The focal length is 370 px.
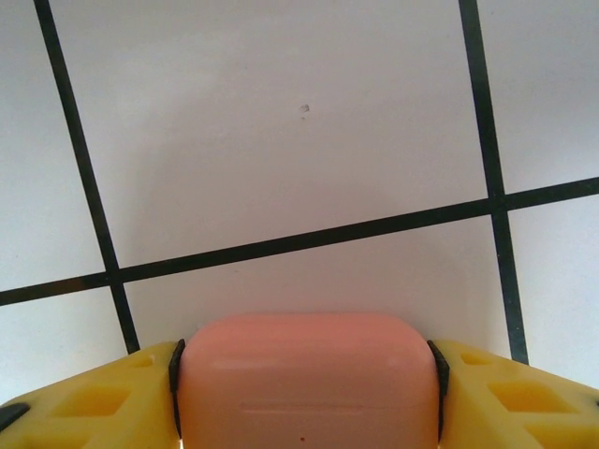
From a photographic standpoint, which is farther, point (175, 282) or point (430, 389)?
point (175, 282)

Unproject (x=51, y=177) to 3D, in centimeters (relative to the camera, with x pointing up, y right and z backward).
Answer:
(1.3, -6.5, -9.6)

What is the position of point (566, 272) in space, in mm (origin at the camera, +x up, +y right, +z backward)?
(-11, 65, -88)

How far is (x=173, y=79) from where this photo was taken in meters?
0.090

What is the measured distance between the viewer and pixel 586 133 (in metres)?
0.084

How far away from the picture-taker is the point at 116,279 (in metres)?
0.098

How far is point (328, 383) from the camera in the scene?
75 millimetres

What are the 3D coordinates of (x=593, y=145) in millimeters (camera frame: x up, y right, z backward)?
(19, 68, -84)

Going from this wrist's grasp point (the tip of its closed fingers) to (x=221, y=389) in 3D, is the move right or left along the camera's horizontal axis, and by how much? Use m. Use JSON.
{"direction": "left", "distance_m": 0.018}

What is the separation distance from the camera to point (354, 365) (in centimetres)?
7.5

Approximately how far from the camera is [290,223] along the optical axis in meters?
0.092

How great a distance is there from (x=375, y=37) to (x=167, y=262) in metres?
0.075

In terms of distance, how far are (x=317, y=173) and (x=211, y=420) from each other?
0.060 metres

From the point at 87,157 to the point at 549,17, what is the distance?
115 mm

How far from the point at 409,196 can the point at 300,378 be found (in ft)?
0.159

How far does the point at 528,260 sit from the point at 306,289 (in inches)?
2.15

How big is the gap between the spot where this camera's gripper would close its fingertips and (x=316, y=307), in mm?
15

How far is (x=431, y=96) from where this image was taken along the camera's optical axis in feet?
0.282

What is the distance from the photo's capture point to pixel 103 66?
91 mm

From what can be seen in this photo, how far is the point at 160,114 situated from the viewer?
3.61 inches

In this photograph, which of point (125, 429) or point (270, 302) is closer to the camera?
point (125, 429)

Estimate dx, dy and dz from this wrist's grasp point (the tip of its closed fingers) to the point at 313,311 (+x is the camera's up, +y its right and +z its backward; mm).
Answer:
(13, 1, -2)

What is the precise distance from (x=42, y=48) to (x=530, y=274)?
0.133 m
